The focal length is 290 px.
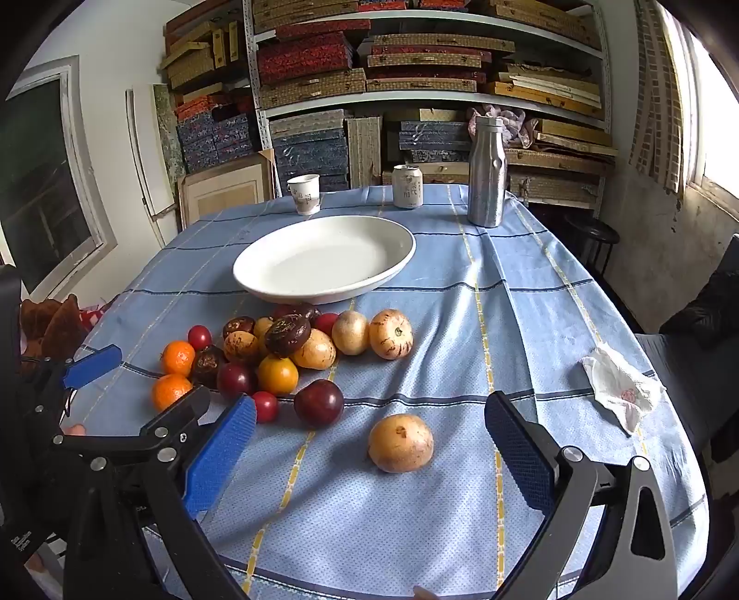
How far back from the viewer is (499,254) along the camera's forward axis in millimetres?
412

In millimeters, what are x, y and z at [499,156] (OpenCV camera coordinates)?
(224, -278, 407)

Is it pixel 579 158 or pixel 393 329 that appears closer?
pixel 393 329

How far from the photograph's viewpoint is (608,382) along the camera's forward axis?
0.204 m

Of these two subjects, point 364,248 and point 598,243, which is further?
point 598,243

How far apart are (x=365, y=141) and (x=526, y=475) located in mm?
1517

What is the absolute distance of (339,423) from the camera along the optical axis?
221mm

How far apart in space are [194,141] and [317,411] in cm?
185.9

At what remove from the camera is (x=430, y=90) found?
1.020 m

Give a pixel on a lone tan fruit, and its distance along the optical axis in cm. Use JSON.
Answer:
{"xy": [401, 443], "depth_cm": 17.2}

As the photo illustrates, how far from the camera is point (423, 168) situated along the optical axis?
4.206 ft

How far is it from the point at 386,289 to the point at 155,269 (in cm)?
51.6

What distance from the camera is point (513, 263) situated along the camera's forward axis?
1.274 ft

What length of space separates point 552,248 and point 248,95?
181.6 cm

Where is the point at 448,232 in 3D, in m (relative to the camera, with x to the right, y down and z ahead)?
(0.137, -0.145, 0.479)

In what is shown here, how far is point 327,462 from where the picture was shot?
19.3 cm

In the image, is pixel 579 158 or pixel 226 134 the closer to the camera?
pixel 579 158

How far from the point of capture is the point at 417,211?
56.8 centimetres

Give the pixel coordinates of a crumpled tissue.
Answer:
(621, 393)
